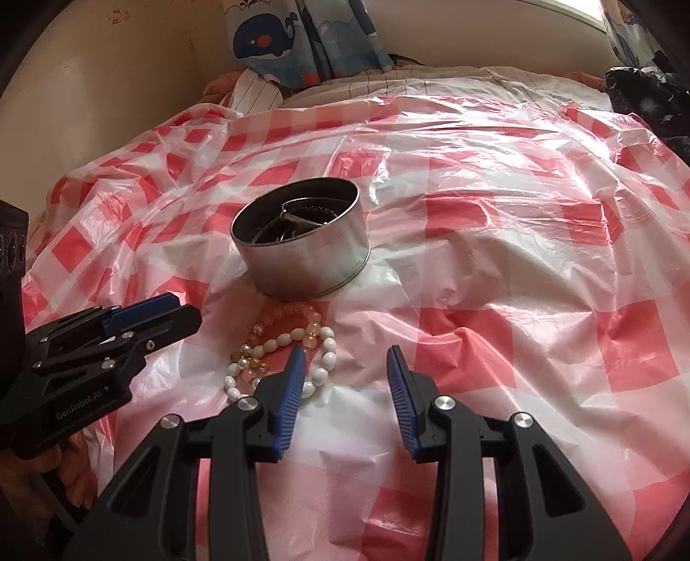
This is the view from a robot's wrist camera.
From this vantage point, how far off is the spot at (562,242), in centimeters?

approximately 13.5 centimeters

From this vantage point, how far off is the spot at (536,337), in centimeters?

approximately 11.1 centimeters

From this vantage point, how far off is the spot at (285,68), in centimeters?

approximately 66.9 centimeters

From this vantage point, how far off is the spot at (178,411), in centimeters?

approximately 12.5 centimeters

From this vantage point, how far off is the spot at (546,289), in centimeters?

approximately 12.3 centimeters

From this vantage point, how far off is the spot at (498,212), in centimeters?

approximately 16.5 centimeters

